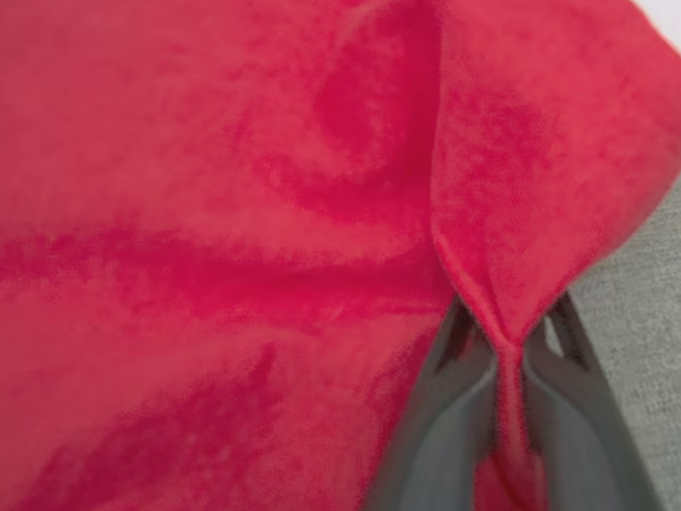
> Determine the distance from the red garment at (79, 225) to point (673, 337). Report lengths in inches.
approx. 5.0 inches
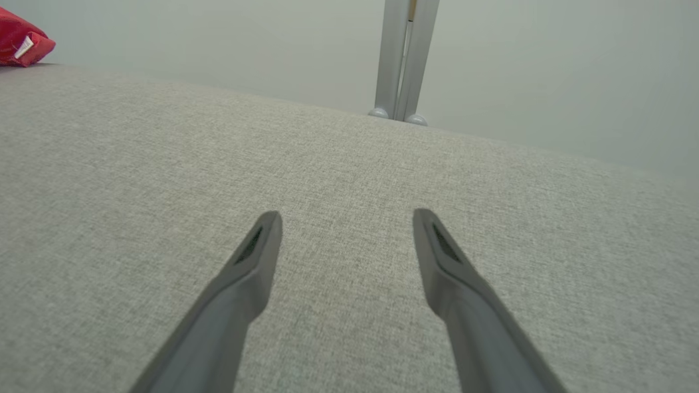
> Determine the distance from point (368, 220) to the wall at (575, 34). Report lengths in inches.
approx. 18.1 inches
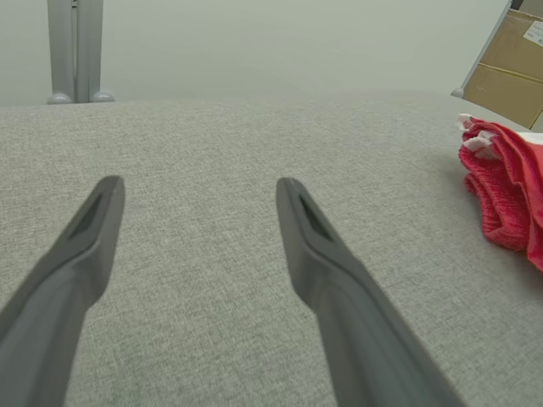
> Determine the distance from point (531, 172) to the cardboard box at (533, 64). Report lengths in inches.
approx. 51.1 inches
